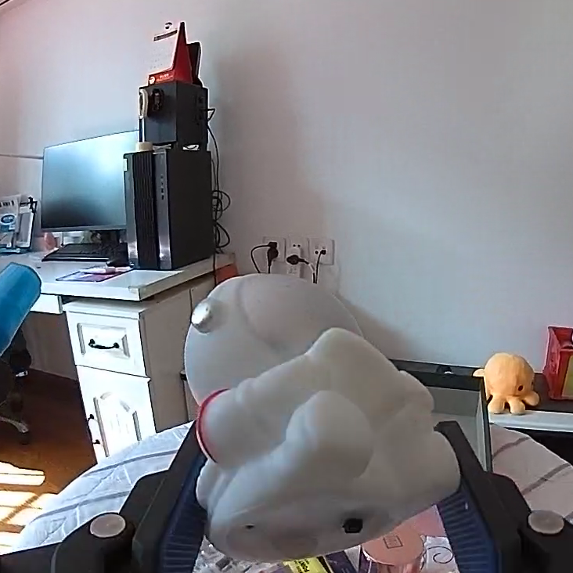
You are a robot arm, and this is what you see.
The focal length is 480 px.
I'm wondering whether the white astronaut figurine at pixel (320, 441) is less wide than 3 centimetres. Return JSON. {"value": false}
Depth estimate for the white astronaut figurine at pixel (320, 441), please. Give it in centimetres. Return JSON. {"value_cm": 7.4}
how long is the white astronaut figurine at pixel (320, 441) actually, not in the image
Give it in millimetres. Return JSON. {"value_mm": 59}
